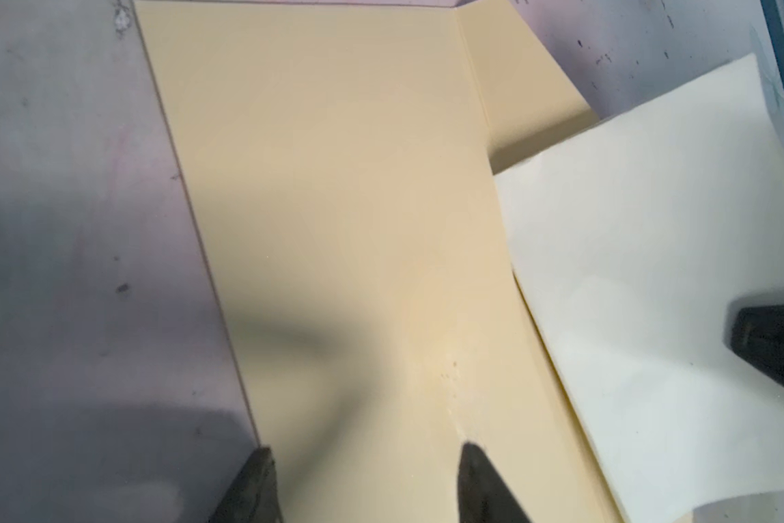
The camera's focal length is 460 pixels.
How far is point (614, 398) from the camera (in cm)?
16.0
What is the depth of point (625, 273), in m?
0.157
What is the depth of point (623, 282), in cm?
15.7
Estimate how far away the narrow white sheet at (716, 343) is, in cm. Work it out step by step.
True span ≈ 12.8 cm
Edges: (616, 118), (782, 489)
Span in pixels = √((782 − 616)² + (489 − 118)²) = 406 px
Distance = focal length × true span / span in pixels = 460 × 12.8 / 406 = 14.5 cm
